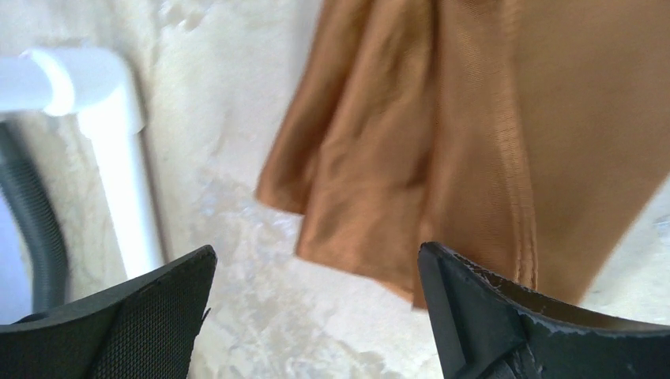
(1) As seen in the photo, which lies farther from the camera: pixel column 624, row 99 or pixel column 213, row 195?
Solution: pixel column 213, row 195
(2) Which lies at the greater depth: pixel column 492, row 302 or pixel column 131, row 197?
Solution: pixel column 131, row 197
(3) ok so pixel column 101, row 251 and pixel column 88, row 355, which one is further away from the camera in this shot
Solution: pixel column 101, row 251
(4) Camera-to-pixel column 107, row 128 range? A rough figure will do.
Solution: roughly 8 inches
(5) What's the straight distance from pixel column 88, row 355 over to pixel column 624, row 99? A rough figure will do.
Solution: roughly 7 inches
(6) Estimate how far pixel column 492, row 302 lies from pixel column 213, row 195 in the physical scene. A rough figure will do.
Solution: roughly 8 inches
